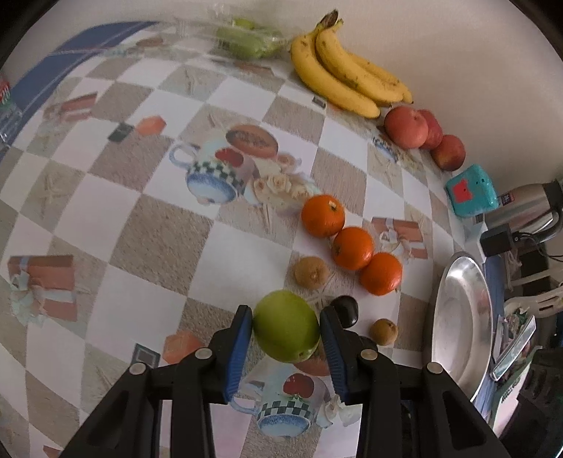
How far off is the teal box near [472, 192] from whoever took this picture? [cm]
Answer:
about 28.6 centimetres
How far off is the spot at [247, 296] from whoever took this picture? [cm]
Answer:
about 15.7 centimetres
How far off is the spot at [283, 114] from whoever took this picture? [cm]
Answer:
about 23.7 centimetres
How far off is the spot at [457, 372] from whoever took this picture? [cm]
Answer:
about 21.0 centimetres
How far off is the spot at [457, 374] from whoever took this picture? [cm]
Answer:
about 20.9 centimetres
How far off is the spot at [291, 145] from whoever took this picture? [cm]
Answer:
about 22.3 centimetres
